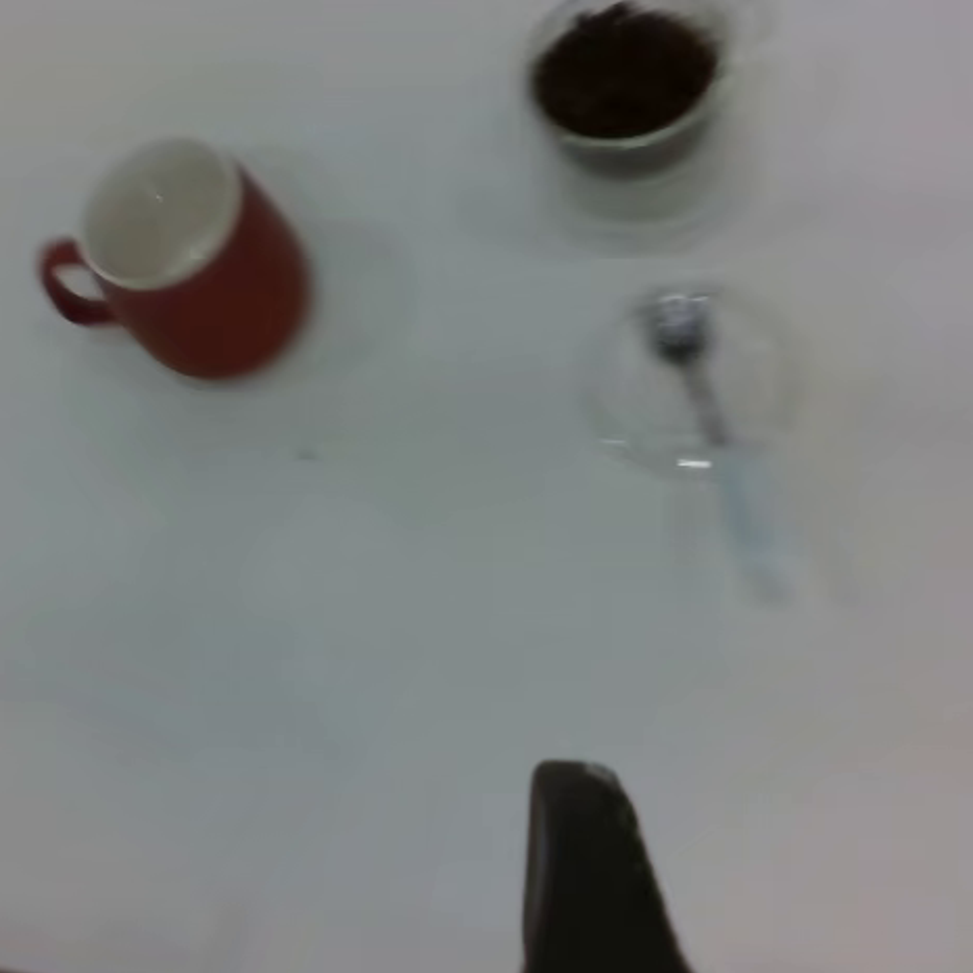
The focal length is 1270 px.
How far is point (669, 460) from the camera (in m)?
0.526
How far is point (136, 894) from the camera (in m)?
0.539
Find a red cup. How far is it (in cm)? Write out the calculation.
Position in the image: (191, 253)
Edge pixels: (93, 192), (280, 349)
Apparent span = √((280 - 93)² + (349 - 192)²) = 244 px
Real span ≈ 11.0 cm
Depth = focal length × real span / apparent span = 1270 × 11.0 / 244 = 57.3 cm
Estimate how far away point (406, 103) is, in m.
0.639
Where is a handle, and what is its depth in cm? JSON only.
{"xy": [61, 253], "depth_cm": 61.3}
